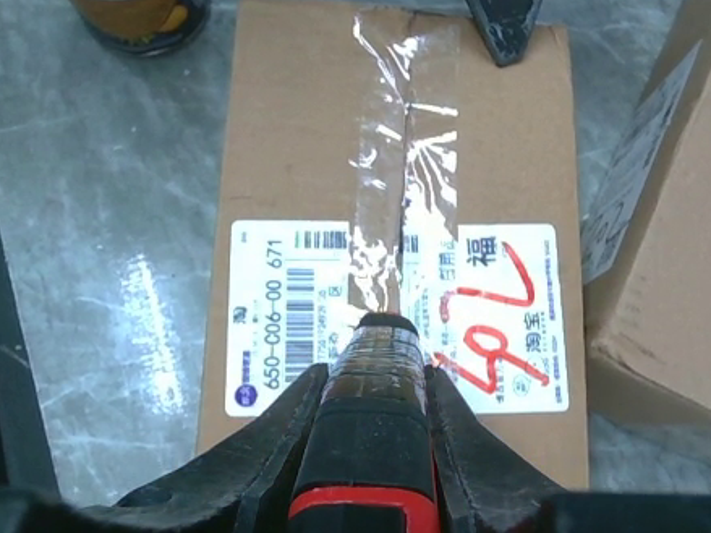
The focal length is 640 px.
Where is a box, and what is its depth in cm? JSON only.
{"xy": [376, 120], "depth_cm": 26.5}
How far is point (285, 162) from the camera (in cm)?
25.7
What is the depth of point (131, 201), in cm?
34.5
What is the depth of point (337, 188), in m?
0.26
